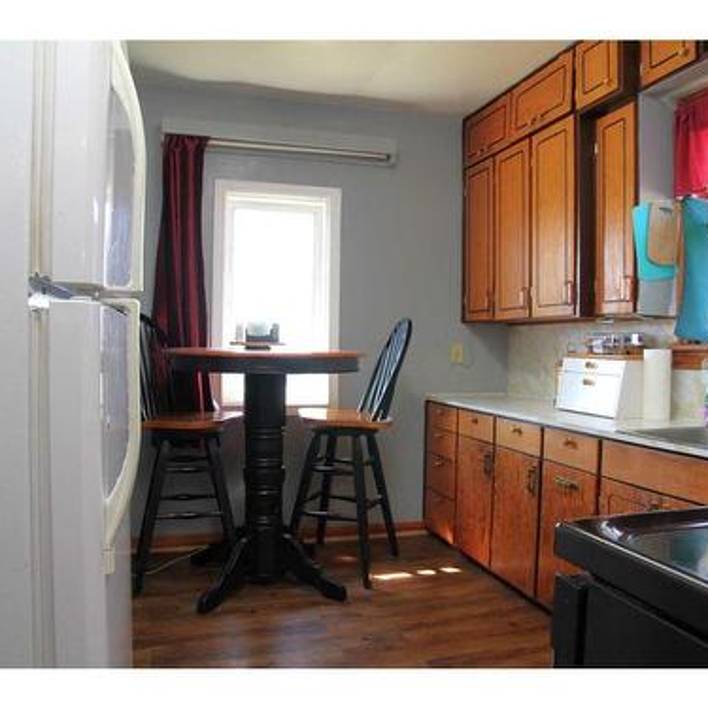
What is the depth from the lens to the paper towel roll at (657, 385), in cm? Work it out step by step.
Edge pixels: (657, 348), (656, 422)
True span across the line of sight ≈ 29.6 cm
Span in pixels = √((657 - 656)² + (422 - 348)²) = 74 px
Focal length ≈ 630 px
Distance from the camera = focal length × true span / span in pixels = 630 × 29.6 / 74 = 252.0 cm
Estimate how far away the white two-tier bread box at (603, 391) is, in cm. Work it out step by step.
Edge pixels: (556, 387), (642, 387)
True span across the line of sight ≈ 35.2 cm
Span in pixels = 642 - 556 = 86 px
Distance from the camera = focal length × true span / span in pixels = 630 × 35.2 / 86 = 257.9 cm
